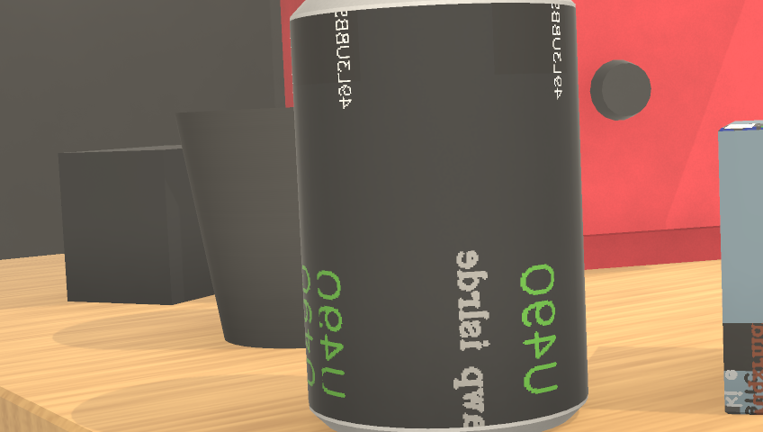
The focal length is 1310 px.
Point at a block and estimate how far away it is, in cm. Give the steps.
Pixel: (131, 228)
Endpoints: (131, 147), (141, 304)
Size in the image = sqrt((141 - 131)^2 + (304 - 147)^2) = 157 px
Physical size ≈ 7.0 cm
Depth = focal length * physical size / size in the image = 1310 * 7.0 / 157 = 58.4 cm
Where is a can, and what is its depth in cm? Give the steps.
Pixel: (440, 213)
Endpoints: (299, 220), (581, 210)
Size in the image = sqrt((581 - 299)^2 + (220 - 210)^2) = 282 px
Physical size ≈ 7.1 cm
Depth = focal length * physical size / size in the image = 1310 * 7.1 / 282 = 33.0 cm
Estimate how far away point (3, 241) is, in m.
0.977
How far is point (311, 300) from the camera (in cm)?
33.3
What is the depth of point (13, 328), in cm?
53.1
